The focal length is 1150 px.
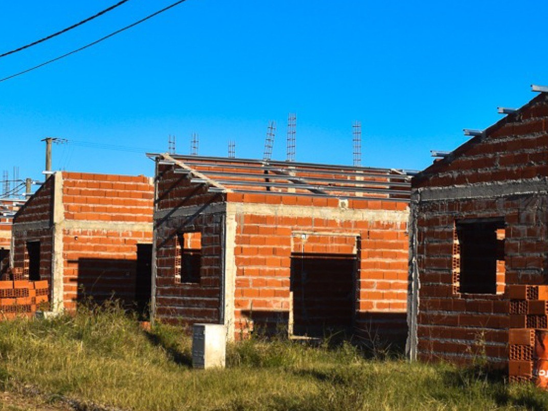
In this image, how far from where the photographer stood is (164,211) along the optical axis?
21.9 metres

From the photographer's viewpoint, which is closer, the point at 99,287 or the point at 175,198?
the point at 175,198

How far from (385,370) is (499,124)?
348 cm

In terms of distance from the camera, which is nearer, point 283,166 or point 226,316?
point 226,316

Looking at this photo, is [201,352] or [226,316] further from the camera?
[226,316]

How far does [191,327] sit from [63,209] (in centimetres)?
646

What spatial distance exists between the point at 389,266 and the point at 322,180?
2800 mm

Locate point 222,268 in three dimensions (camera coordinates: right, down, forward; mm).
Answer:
(-868, 1056, 19393)

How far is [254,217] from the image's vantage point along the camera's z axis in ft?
64.4

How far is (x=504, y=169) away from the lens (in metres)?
14.4

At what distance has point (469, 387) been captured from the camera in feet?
40.2

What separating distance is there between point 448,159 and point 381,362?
2.90 meters

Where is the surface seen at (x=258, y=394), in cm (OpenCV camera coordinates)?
(-17, 205, 1247)

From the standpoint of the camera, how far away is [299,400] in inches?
455

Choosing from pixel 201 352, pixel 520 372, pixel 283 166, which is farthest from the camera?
pixel 283 166

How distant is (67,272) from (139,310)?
1803 mm

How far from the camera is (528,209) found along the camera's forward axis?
13885 millimetres

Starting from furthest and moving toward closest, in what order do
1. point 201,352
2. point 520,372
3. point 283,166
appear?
point 283,166, point 201,352, point 520,372

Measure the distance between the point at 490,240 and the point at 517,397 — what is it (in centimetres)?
466

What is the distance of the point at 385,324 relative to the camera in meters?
20.0

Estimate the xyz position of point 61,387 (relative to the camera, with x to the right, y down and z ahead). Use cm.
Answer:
(-254, 218, 1395)

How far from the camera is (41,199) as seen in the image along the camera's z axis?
87.8ft

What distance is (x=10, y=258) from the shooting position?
28.9 metres
